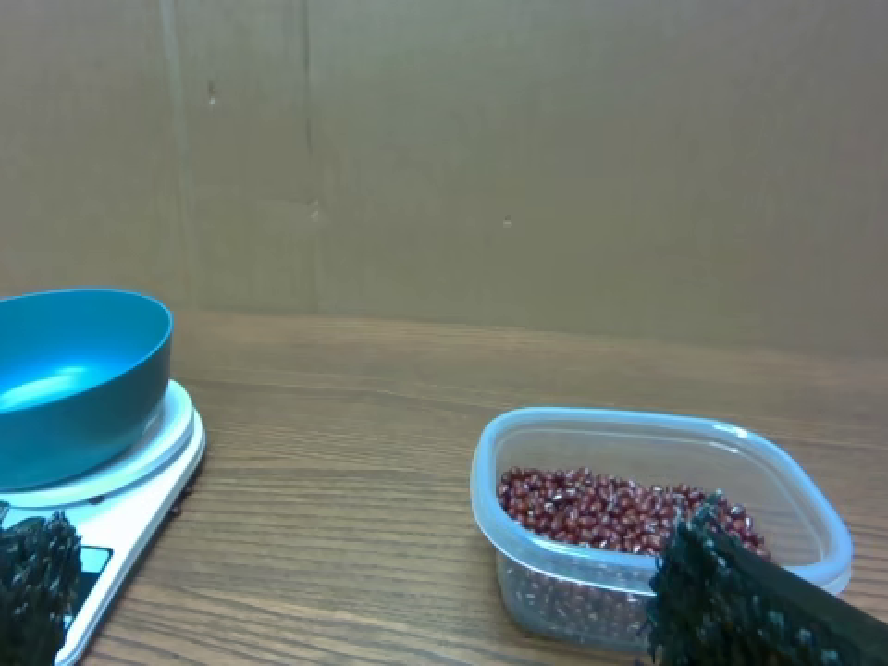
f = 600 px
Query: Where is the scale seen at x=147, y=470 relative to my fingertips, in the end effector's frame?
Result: Left 5.4 in, down 6.1 in and forward 8.6 in
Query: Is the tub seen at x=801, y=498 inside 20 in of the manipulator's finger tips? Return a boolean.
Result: True
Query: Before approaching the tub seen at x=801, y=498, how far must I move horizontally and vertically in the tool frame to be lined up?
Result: Right 7.9 in and down 4.6 in
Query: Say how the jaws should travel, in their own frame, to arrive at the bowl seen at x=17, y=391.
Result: Left 9.8 in, down 5.5 in and forward 11.2 in
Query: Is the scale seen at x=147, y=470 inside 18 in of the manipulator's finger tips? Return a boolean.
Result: True
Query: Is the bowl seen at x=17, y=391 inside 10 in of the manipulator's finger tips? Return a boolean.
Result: False
